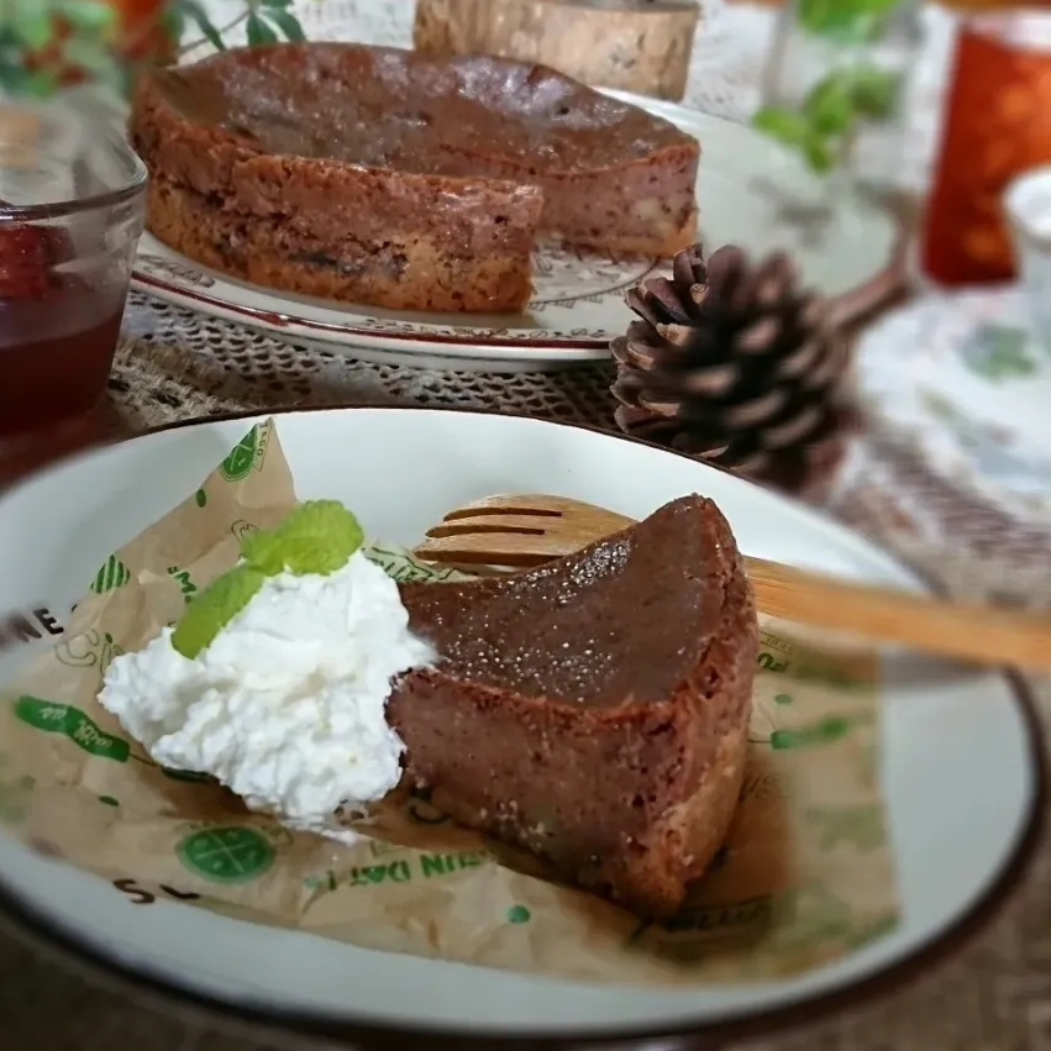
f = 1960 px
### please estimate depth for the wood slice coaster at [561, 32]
59.8 centimeters

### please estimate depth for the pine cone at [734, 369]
38.8 centimeters

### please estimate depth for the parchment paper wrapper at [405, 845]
35.4 centimeters

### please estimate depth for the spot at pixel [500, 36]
61.0 centimeters

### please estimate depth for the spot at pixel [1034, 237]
35.3 centimeters

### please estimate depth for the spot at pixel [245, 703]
35.8 centimeters

